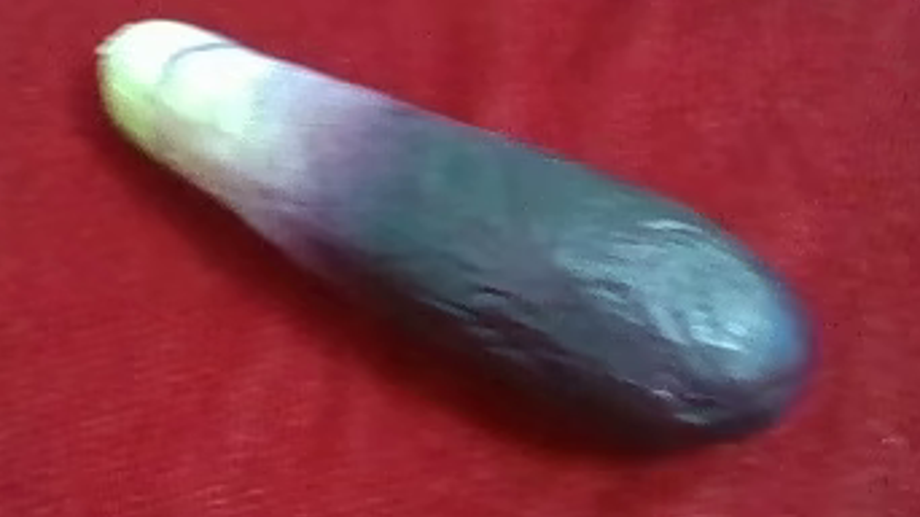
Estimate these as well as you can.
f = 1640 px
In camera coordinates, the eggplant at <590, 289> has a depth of 0.282 metres.
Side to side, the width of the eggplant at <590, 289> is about 0.039 metres.
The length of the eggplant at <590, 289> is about 0.149 metres.
